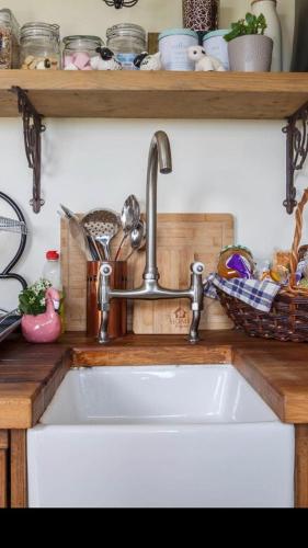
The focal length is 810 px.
**Question:** What's the distance from my viewpoint to the utensil holder seen at 115,304, in centimeters?
**Answer:** 183 centimeters

**Question:** What depth does the camera see the slotted spoon seen at 102,227 at, in centimeters?
**Answer:** 190 centimeters

**Question:** width of the slotted spoon seen at 102,227, in centimeters?
**Answer:** 8 centimeters

**Question:** How long is the utensil holder seen at 115,304 at its longest point, in centimeters?
**Answer:** 17 centimeters

**Question:** The utensil holder seen at 115,304 — how wide is it in reality, in centimeters?
**Answer:** 9 centimeters

